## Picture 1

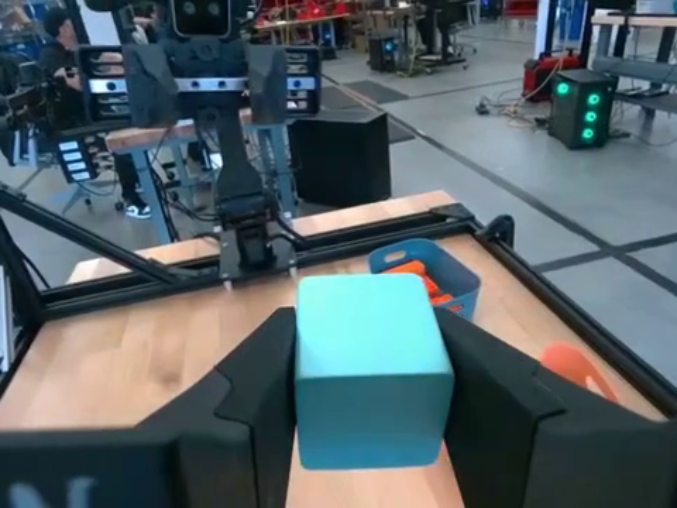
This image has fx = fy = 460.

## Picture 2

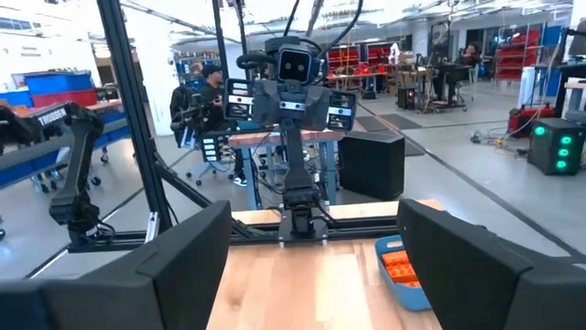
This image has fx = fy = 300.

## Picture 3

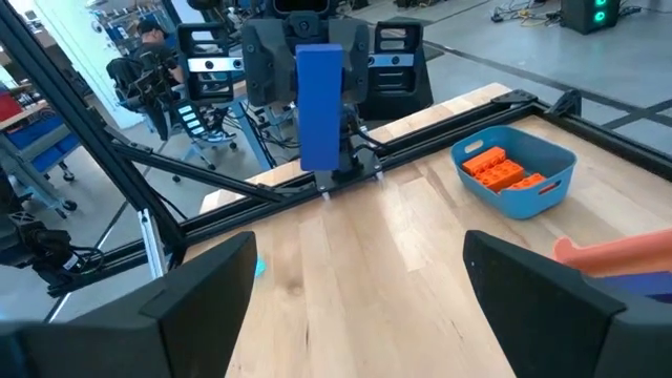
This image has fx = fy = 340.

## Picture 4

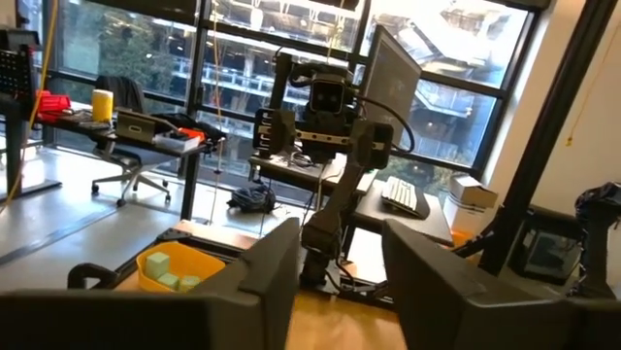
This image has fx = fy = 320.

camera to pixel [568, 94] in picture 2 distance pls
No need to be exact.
Around 355 cm

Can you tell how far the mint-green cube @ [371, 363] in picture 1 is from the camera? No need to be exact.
Around 8 cm

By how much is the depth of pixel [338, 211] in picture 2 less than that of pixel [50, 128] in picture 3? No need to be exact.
252 cm

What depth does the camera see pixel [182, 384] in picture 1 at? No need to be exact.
Around 55 cm

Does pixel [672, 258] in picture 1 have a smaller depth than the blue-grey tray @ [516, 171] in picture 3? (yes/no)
No

